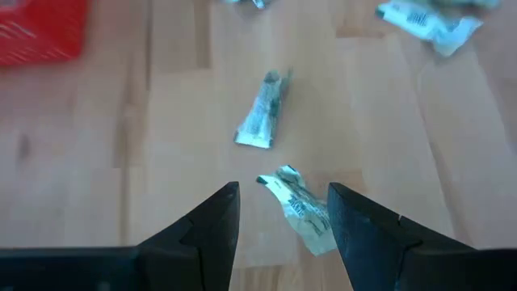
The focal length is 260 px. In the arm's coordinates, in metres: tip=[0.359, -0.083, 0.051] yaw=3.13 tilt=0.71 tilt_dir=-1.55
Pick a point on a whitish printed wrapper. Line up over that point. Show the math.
Whitish printed wrapper: pixel (305, 211)
Going straight down, the gripper lands at: (281, 207)
Gap right in the image ≈ 0.013 m
Gap up in the image ≈ -0.004 m
Image right, in the arm's axes = (cos(yaw), sin(yaw)) = (cos(3.13), sin(3.13)) = (-1.000, 0.012)
Image up, in the arm's axes = (-sin(yaw), cos(yaw)) = (-0.012, -1.000)
Move = gap right · image right + gap up · image up = 0.013 · (-1.000, 0.012) + (-0.004) · (-0.012, -1.000) = (-0.013, 0.004) m
Goal = tip + move = (0.359, -0.083) + (-0.013, 0.004) = (0.346, -0.079) m
Distance to move = √((-0.013)² + 0.004²) = 0.014 m
Lined up before moving (within 0.02 m)? 0.014 < 0.02, so yes
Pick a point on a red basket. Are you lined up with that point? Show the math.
Red basket: pixel (42, 23)
Going straight down, the gripper lands at: (281, 207)
Gap right in the image ≈ -0.136 m
Gap up in the image ≈ 0.099 m
Image right, in the arm's axes = (cos(yaw), sin(yaw)) = (cos(3.13), sin(3.13)) = (-1.000, 0.012)
Image up, in the arm's axes = (-sin(yaw), cos(yaw)) = (-0.012, -1.000)
Move = gap right · image right + gap up · image up = -0.136 · (-1.000, 0.012) + 0.099 · (-0.012, -1.000) = (0.135, -0.101) m
Goal = tip + move = (0.359, -0.083) + (0.135, -0.101) = (0.494, -0.184) m
Distance to move = √(0.135² + (-0.101)²) = 0.169 m
Lined up (within 0.02 m)? 0.169 ≥ 0.02, so no
